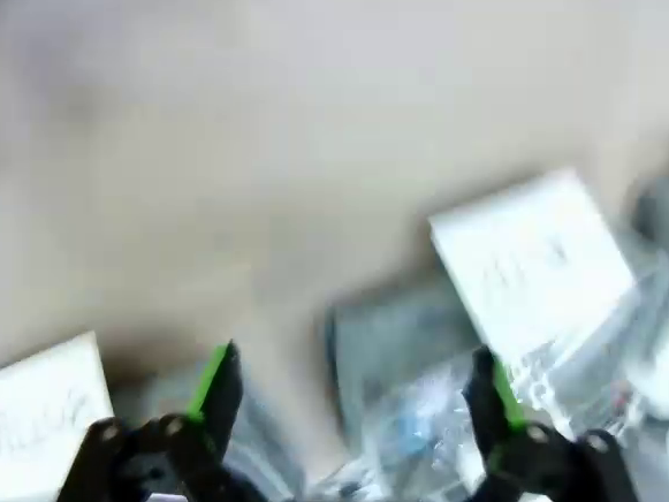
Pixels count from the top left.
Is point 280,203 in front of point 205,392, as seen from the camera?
no
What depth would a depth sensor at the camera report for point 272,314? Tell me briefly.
Point 272,314 appears at a camera distance of 0.289 meters.
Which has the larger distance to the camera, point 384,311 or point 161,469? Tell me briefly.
Checking point 384,311 against point 161,469, the farther from the camera turns out to be point 384,311.
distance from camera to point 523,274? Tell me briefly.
Point 523,274 is at a depth of 0.248 meters.
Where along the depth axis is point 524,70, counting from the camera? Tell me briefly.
From where the picture was taken, point 524,70 is about 0.259 meters away.
